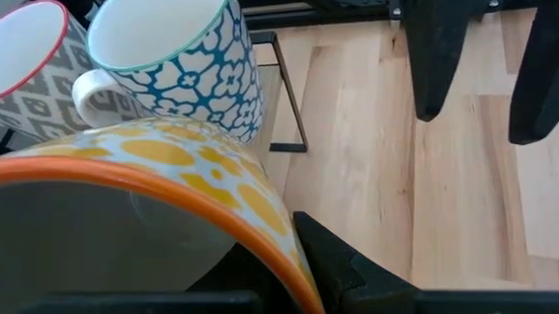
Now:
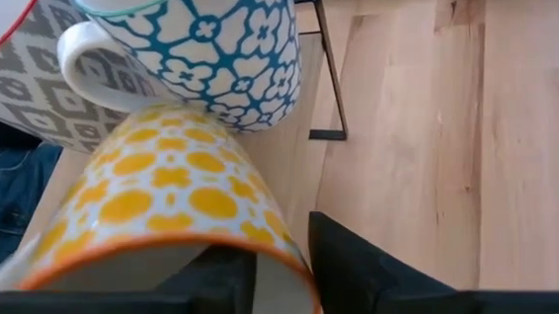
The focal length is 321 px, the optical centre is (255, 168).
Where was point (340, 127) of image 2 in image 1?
[301, 142]
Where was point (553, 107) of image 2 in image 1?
[466, 125]
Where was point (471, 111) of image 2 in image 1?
[407, 127]
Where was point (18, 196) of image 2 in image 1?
hidden
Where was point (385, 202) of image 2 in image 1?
[339, 204]
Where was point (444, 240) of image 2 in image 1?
[385, 233]
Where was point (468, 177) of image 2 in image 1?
[404, 181]
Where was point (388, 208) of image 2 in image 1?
[341, 208]
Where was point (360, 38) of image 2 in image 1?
[319, 65]
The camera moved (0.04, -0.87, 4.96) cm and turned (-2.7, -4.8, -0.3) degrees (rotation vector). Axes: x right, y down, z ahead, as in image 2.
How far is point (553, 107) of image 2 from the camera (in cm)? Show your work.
Same point in image 1: (466, 125)
Lens distortion: small
Corrected for the turn = (466, 125) rotated by (2.7, 4.8, 0.3) degrees = (509, 108)
Parallax in x = 509 - 553 = -44 px
Pixels from centre = 509 - 255 = 254 px
Depth = (focal length * move right - pixels from centre * move ahead) / parallax = (321 * 0.04 - 254 * 4.96) / (-44) = (12.84 - 1259.84) / (-44) = -1247 / (-44) = 28.3 cm
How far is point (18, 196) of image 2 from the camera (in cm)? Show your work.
Same point in image 1: hidden, so can't triangulate
Depth by eye ~ 55.0 cm
